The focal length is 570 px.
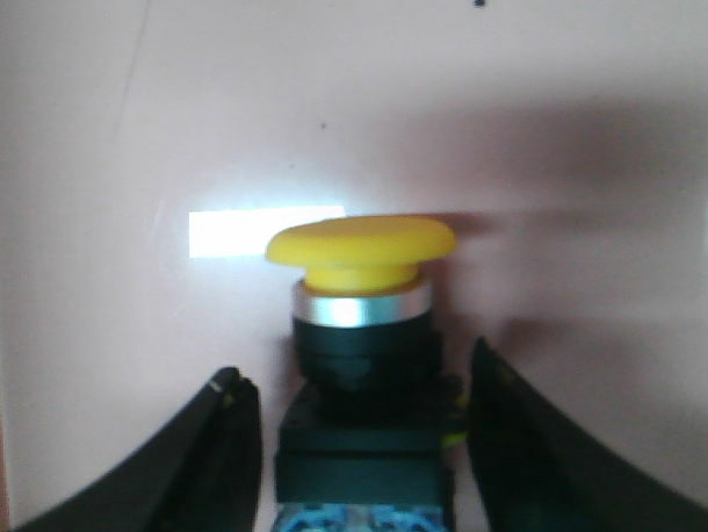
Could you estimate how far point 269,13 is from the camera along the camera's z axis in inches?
5.38

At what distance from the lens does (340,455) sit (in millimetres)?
108

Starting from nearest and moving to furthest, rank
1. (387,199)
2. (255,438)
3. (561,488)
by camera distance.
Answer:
1. (561,488)
2. (255,438)
3. (387,199)

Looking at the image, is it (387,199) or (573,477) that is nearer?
(573,477)

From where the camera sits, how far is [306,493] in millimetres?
109

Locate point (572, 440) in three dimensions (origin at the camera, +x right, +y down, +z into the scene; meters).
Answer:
(0.031, 0.025, 0.083)

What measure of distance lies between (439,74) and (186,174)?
0.067 m

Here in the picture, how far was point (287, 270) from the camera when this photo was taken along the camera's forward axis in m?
0.143

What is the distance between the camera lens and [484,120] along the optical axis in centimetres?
13.3

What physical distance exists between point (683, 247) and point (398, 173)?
66mm

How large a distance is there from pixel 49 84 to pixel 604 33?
0.135m

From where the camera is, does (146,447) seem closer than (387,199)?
Yes

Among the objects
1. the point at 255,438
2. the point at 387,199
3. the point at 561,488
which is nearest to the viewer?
the point at 561,488

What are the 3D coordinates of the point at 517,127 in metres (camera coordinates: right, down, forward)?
(0.038, -0.032, 0.132)

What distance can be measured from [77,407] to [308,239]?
3.54 inches

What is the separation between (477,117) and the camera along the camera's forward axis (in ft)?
0.437

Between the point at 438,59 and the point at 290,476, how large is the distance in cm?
9.6

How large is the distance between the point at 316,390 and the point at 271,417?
3.3 cm

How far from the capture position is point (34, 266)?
15.2cm

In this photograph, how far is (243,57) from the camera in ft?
0.455

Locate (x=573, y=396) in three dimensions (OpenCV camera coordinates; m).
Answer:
(0.052, 0.031, 0.138)

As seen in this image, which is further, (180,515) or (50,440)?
(50,440)

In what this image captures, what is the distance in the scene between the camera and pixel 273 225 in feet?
0.464
